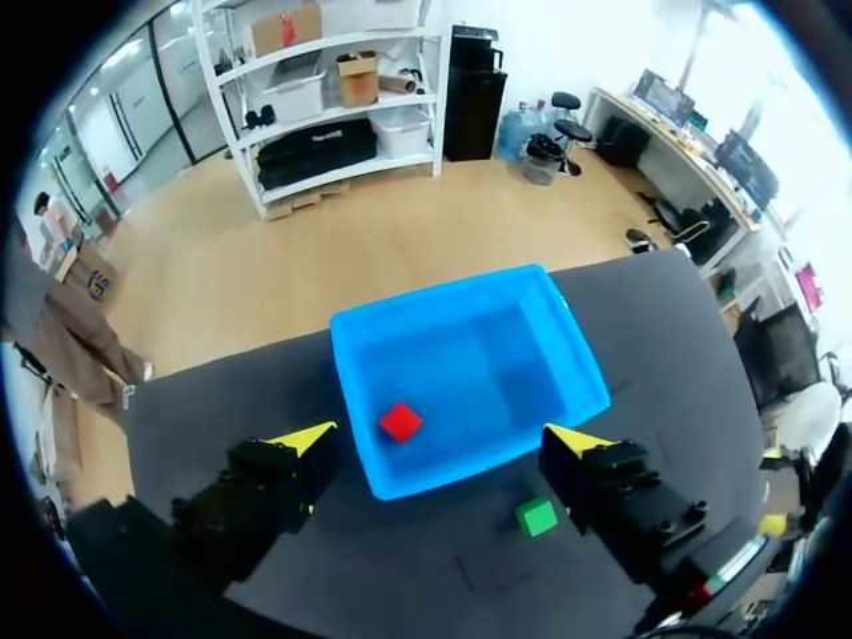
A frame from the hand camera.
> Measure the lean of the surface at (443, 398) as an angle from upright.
88 deg
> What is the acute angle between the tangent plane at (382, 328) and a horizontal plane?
85 deg
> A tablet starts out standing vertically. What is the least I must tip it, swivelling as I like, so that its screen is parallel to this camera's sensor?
62 deg
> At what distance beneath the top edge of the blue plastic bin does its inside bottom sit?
7 centimeters
